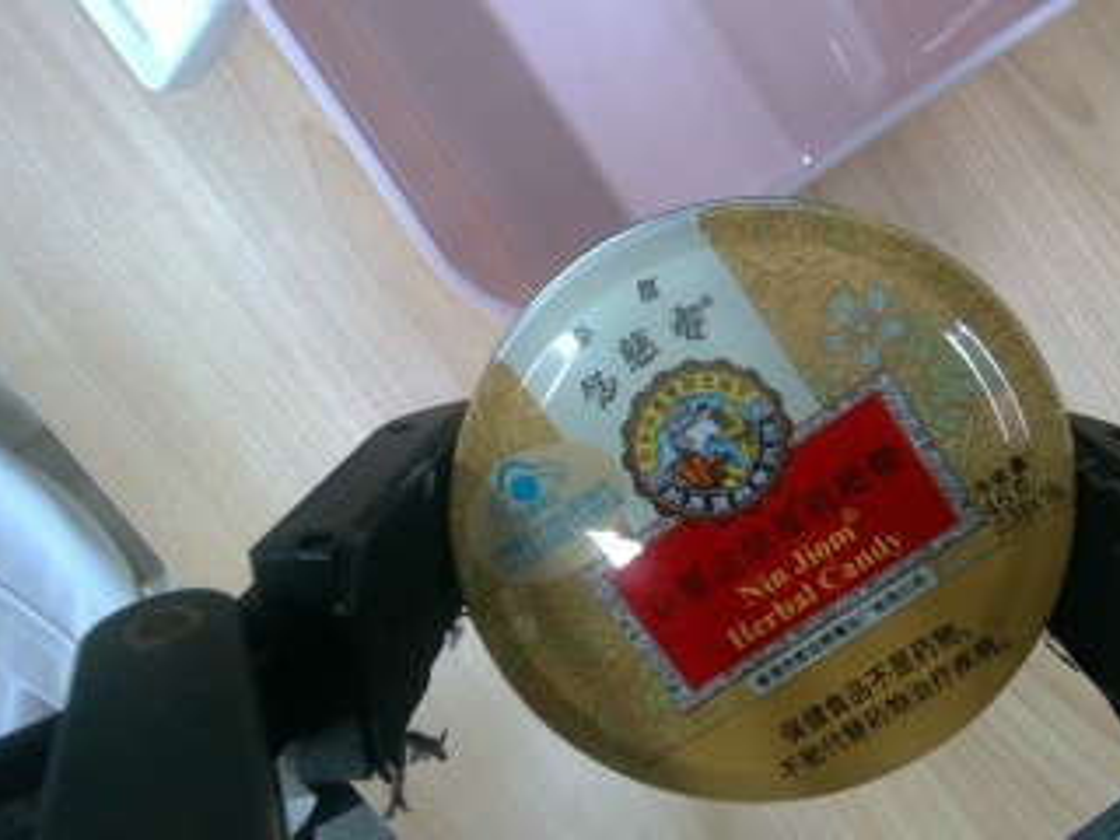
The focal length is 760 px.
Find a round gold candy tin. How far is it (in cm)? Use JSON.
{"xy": [761, 498], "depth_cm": 7.8}
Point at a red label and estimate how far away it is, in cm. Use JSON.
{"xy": [726, 586], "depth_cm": 8.0}
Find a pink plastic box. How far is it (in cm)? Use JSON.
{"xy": [544, 120], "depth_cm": 24.9}
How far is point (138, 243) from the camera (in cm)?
24.4
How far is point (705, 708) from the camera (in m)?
0.08
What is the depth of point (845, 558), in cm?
8.0
